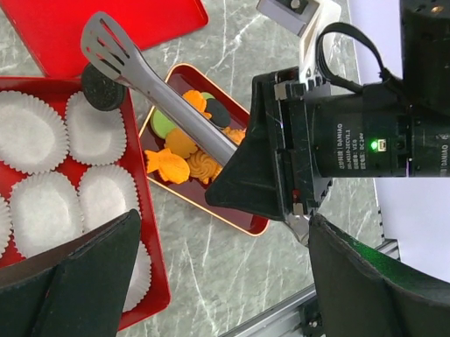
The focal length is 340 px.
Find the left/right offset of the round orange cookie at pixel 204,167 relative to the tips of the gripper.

4.0 centimeters to the left, roughly.

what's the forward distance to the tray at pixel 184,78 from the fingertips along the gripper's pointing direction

32.2 centimeters from the fingertips.

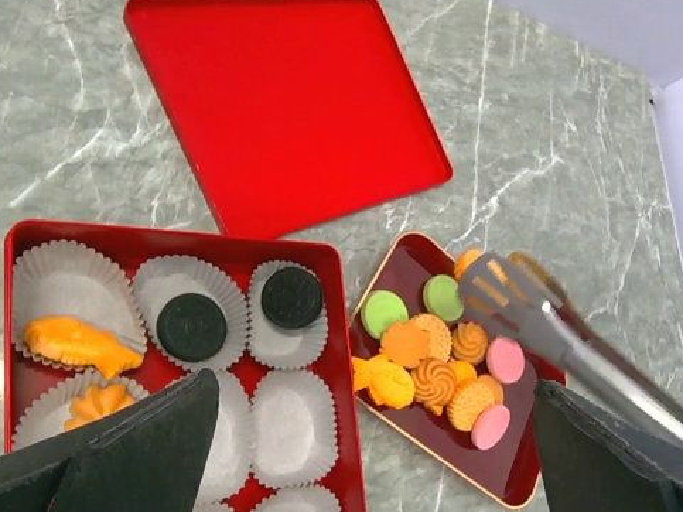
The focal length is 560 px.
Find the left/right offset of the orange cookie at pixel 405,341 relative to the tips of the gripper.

1.1 centimeters to the right, roughly.

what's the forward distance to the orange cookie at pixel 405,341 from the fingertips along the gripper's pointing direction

19.8 centimeters from the fingertips.

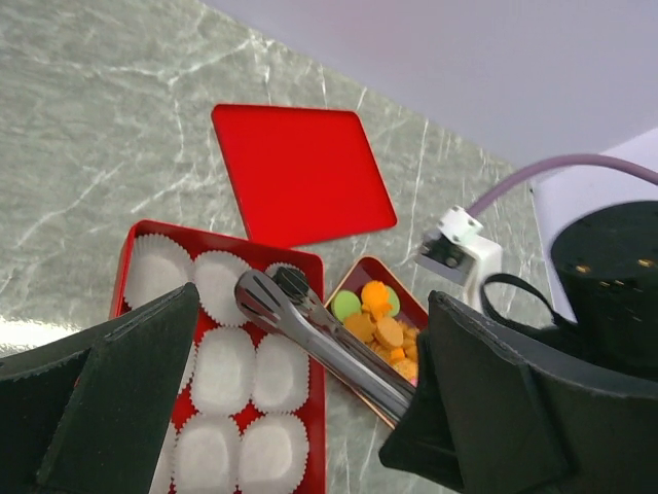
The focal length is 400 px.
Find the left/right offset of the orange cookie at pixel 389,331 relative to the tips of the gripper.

8.1 centimeters to the right, roughly.

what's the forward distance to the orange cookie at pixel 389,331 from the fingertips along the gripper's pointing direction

16.1 centimeters from the fingertips.

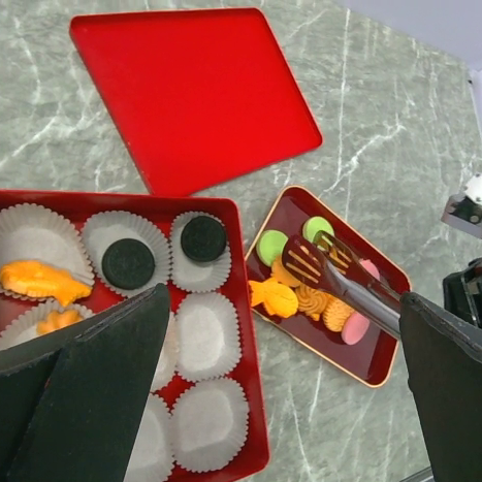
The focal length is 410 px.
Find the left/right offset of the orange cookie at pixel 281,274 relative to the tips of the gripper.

1.6 centimeters to the left, roughly.

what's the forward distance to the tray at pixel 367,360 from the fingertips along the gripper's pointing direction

13.9 centimeters from the fingertips.

